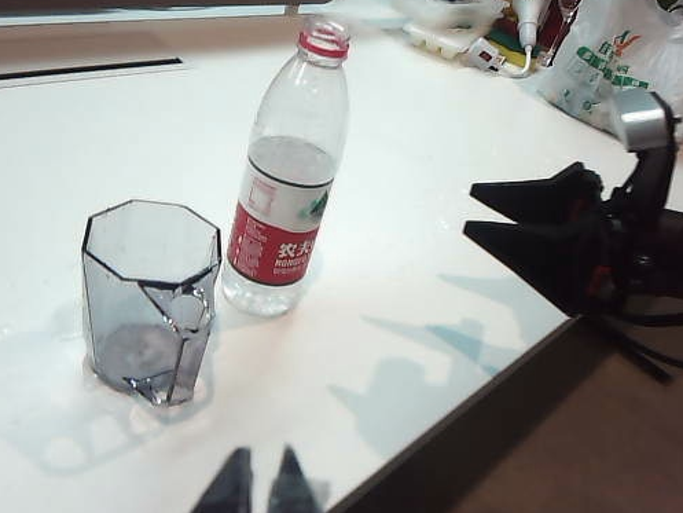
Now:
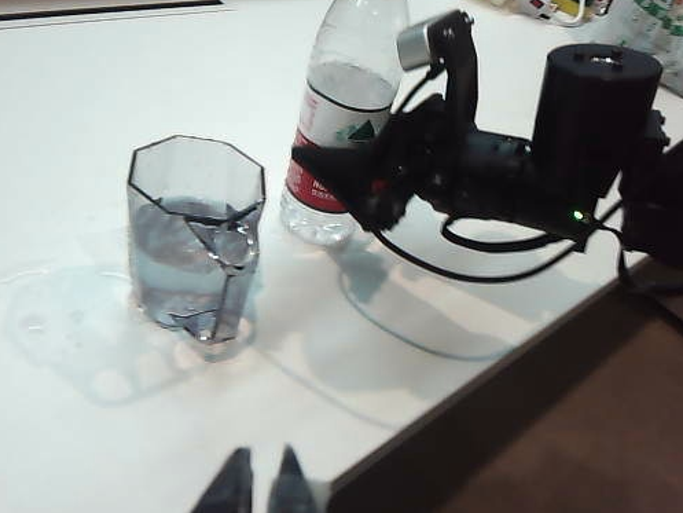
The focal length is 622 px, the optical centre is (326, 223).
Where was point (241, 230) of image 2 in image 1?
[196, 293]
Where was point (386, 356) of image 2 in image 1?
[345, 411]
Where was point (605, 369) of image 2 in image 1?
[571, 408]
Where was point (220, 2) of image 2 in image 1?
[179, 60]
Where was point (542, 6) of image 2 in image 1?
[490, 59]
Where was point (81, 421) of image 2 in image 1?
[33, 493]
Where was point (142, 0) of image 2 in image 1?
[101, 60]
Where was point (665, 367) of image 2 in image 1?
[629, 404]
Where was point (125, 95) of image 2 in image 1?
[83, 155]
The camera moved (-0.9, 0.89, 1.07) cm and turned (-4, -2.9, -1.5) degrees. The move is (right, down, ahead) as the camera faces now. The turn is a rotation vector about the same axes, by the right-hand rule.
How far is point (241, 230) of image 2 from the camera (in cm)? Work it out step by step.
In image 1: (196, 293)
Lens distortion: small
With the camera's turn undone = (196, 293) rotated by (4, 2.9, 1.5) degrees = (228, 246)
Parallax in y = 246 − 230 = 16 px
Pixels from centre = 246 − 223 = 23 px
Depth = (focal length × move down − pixels from centre × move ahead) ÷ parallax = (622 × 0.89 − 23 × 1.07) ÷ 16 = (553.58 − 24.61) ÷ 16 = 528.97 ÷ 16 = 33.1 cm
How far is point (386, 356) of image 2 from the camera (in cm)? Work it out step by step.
In image 1: (345, 411)
Lens distortion: small
With the camera's turn undone = (345, 411) rotated by (4, 2.9, 1.5) degrees = (372, 366)
Parallax in x = 372 − 386 = -14 px
Pixels from centre = 372 − 326 = 46 px
Depth = (focal length × move right − pixels from centre × move ahead) ÷ parallax = (622 × (-0.9) − 46 × 1.07) ÷ (-14) = (-559.8 − 49.22) ÷ (-14) = -609.02 ÷ (-14) = 43.5 cm
